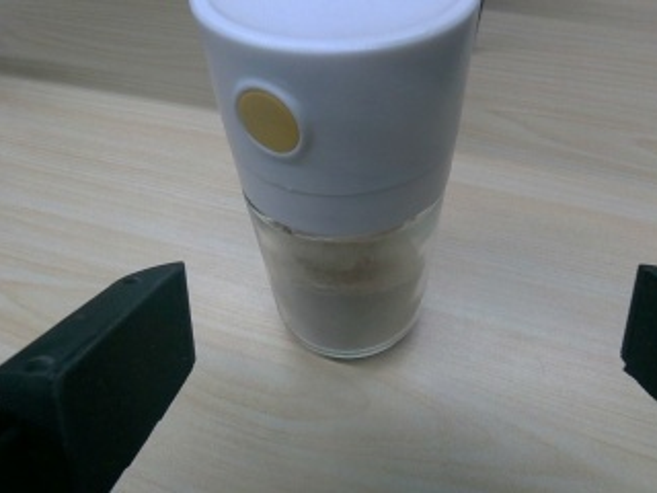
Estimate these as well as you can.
Given the location of the cup seen at x=339, y=74, what camera-frame translation (left/right, up/down, forward/back) would bring the yellow disc seen at x=267, y=118 to it? Measure in inches. Positive means left and up and forward.
[-0.7, 0.2, -0.4]
Is the yellow disc more than 2 in wide?
no
